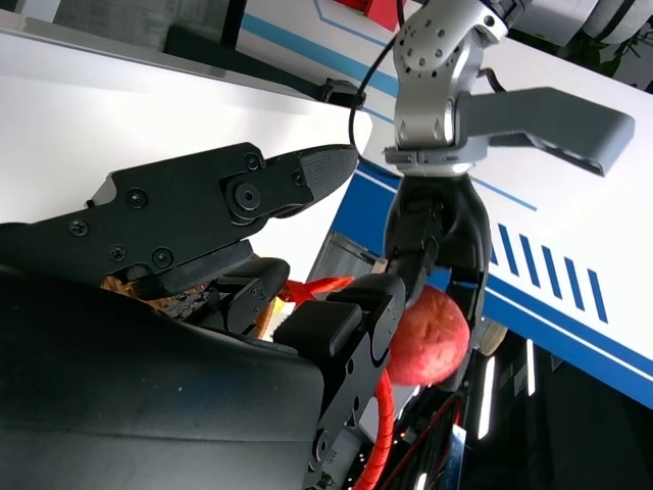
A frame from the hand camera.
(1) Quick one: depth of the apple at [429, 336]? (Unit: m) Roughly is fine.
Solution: 0.26
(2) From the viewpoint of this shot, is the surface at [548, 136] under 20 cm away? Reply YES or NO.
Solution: NO
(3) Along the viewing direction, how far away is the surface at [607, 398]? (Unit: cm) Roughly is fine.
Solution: 295
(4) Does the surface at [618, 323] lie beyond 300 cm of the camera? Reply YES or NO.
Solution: NO
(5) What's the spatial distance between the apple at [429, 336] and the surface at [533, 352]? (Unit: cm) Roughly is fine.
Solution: 449
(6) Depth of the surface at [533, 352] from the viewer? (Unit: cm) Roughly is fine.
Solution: 413
